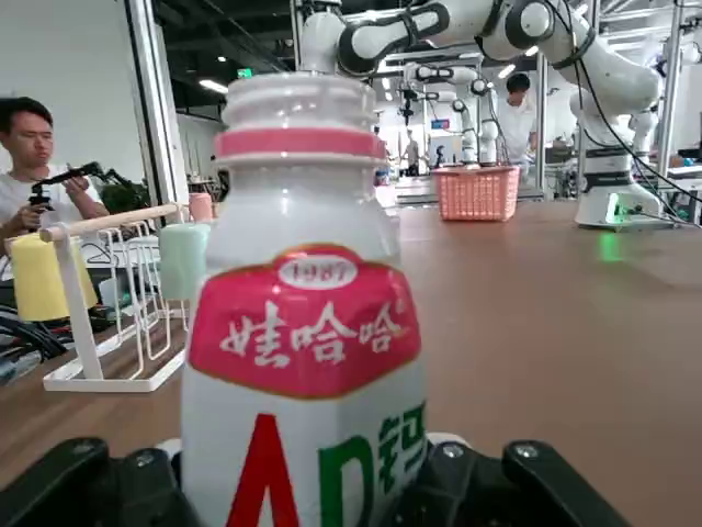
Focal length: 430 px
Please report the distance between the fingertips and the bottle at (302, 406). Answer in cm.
7.8 cm
